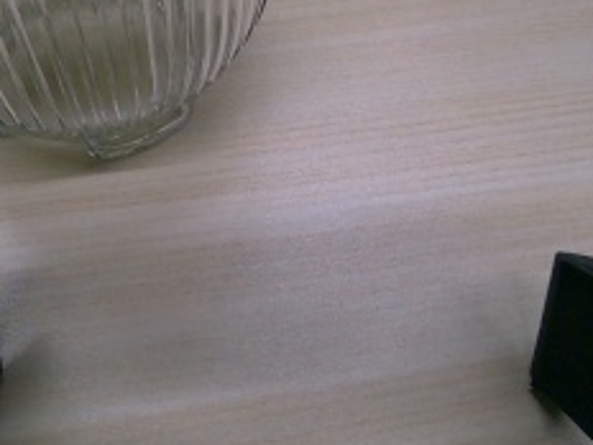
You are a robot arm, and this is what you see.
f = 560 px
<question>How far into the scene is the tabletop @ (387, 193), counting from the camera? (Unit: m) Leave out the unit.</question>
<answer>0.117</answer>
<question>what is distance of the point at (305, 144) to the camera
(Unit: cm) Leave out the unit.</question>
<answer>12.0</answer>
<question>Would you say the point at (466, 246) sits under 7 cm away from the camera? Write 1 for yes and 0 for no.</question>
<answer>0</answer>
